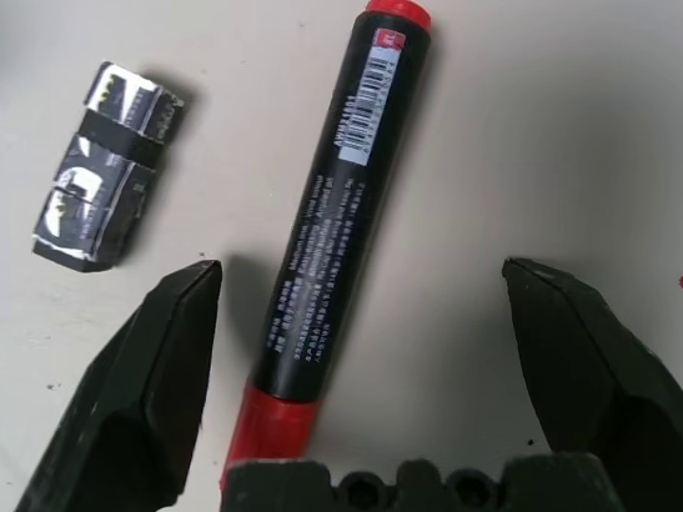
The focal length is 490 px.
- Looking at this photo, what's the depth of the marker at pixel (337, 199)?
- ~10.8 cm
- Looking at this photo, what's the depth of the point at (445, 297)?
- ~12.0 cm
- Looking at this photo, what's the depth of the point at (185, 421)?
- ~9.1 cm
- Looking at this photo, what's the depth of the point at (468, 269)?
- ~12.0 cm
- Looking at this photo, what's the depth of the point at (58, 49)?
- ~12.6 cm
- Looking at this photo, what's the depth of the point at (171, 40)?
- ~12.3 cm
